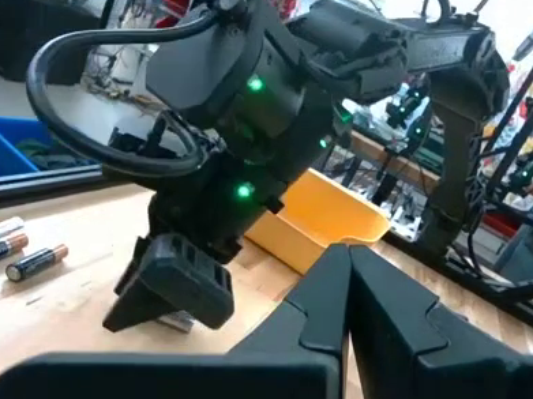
How far to the left or right of where the gripper is pointing is the battery @ (47, 256)? Give it in cm. A rough figure will do. Reply in plain English.

I'd say 21 centimetres to the left.

The battery @ (47, 256): still ahead of the fingertips after they advance 10 centimetres in the direction they face?

yes

